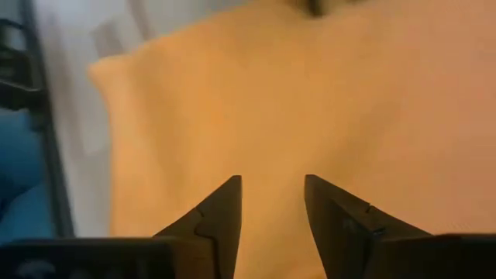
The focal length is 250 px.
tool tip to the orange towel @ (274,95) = 7.1cm
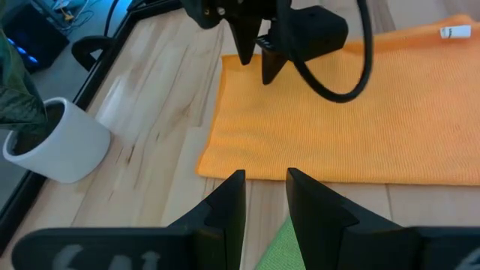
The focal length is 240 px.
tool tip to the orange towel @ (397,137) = 18.0cm
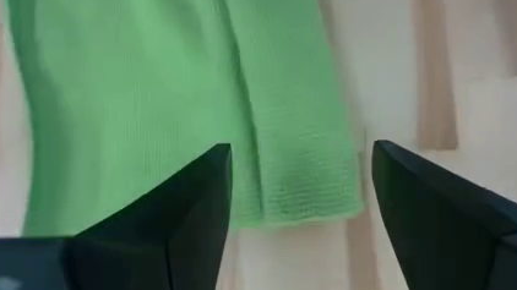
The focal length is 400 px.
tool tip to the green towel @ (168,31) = 10.5cm
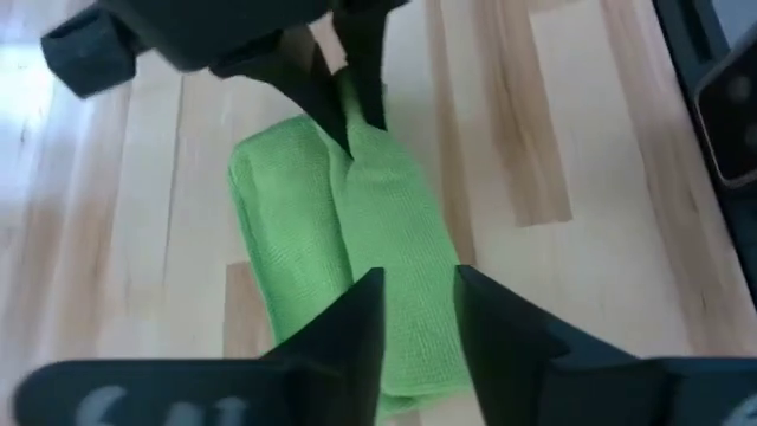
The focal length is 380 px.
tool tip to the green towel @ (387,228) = 7.0cm
